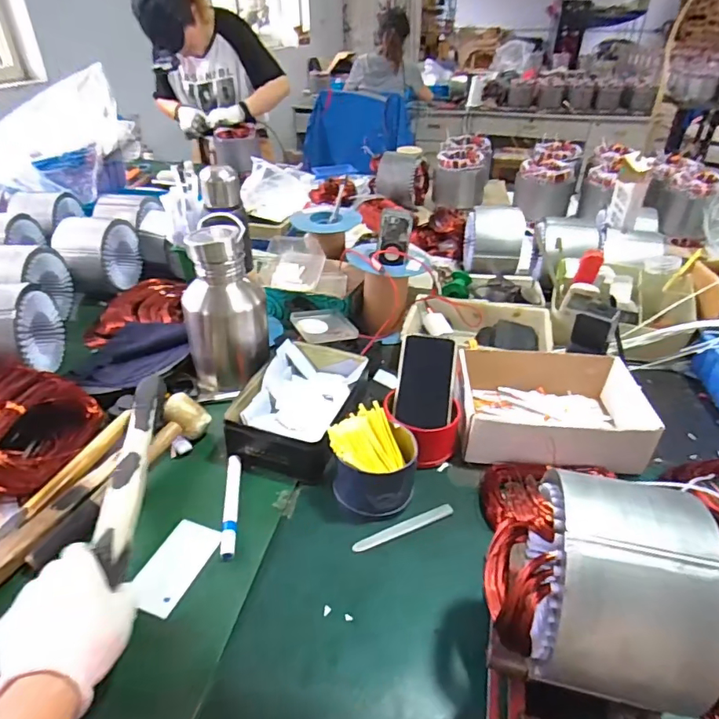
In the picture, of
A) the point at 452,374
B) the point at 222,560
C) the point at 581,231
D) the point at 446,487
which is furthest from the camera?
the point at 581,231

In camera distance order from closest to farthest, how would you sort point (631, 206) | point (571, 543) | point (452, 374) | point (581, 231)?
point (571, 543) < point (452, 374) < point (631, 206) < point (581, 231)

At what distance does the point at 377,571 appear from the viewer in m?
0.532

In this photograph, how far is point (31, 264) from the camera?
0.884 meters

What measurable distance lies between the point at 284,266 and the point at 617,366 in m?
0.622

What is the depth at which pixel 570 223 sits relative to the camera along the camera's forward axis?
1.171 meters

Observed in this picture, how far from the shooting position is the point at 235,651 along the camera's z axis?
1.510 feet

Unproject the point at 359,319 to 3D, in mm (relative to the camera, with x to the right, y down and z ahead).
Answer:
(1, -80, 1007)

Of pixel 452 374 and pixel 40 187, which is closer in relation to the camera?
pixel 452 374

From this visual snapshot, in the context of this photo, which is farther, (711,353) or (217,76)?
(217,76)

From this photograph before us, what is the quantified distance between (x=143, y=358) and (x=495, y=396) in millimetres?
577

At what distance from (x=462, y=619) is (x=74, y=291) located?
0.949 m

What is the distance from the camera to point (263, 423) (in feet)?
2.264

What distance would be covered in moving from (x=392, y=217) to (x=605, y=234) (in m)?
0.483

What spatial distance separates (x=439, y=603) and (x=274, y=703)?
178 millimetres

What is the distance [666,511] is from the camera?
357 millimetres

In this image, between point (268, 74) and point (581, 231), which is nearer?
point (581, 231)

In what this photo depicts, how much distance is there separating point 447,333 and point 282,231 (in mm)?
564

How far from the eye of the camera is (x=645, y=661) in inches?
12.50

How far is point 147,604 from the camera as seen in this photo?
1.618ft

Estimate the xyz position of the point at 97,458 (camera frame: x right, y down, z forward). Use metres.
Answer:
(-0.334, 0.126, 0.633)

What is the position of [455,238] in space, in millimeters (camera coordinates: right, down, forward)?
(253, -319, 1308)

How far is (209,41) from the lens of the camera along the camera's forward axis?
6.062ft
